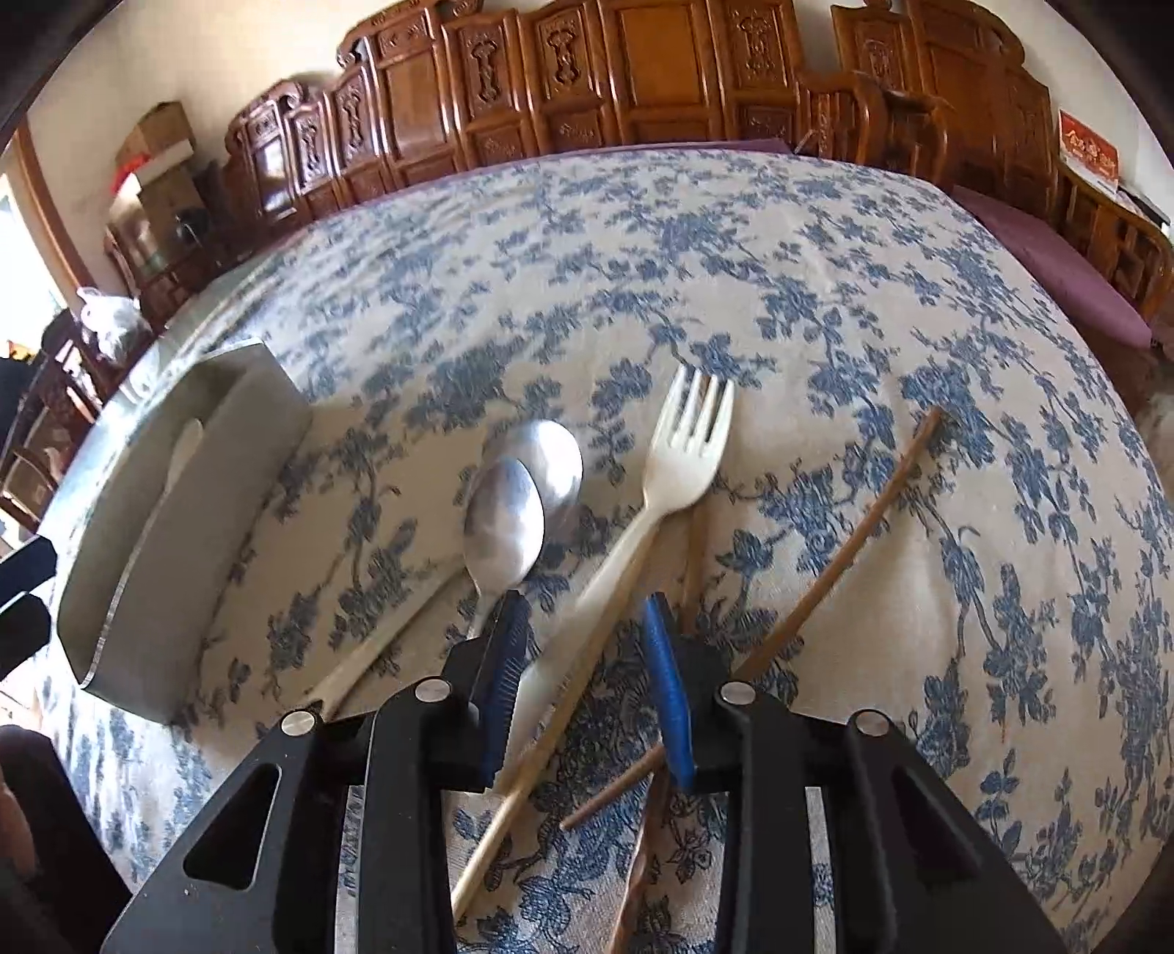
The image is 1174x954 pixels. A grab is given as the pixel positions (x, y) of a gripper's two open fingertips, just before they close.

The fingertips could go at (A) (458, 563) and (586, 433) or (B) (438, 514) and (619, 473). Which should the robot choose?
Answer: B

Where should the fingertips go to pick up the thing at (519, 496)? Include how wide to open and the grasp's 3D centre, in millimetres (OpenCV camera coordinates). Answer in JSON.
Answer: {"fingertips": [[467, 483], [597, 537]], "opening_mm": 56, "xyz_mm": [-20, 4, 154]}

